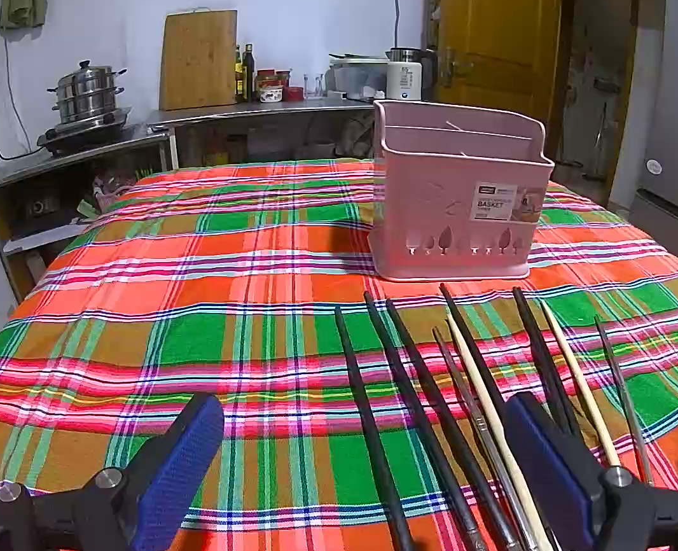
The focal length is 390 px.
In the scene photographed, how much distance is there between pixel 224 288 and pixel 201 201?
0.213 metres

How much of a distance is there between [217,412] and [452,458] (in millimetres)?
132

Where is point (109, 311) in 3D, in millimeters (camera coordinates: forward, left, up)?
(277, 187, -27)

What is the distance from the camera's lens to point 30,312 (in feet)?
0.889

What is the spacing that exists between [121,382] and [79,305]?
113 millimetres

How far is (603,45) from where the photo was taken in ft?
8.315

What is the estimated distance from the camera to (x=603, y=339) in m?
0.252

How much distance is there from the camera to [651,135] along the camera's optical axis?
0.918m

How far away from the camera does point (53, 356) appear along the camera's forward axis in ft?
0.753

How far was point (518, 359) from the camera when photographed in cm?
24.3

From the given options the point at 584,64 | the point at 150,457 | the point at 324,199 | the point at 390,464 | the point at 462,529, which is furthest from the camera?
the point at 584,64

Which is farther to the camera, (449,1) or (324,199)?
(449,1)

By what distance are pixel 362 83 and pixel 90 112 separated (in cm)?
112.9

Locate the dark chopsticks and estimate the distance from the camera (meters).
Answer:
(379,458), 0.181 meters

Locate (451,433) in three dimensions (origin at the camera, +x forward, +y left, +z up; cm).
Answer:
(19.4, -6.0, -8.6)

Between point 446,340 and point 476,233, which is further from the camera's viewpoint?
point 476,233

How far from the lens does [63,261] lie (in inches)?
13.90

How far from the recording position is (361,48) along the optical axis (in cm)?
168.7
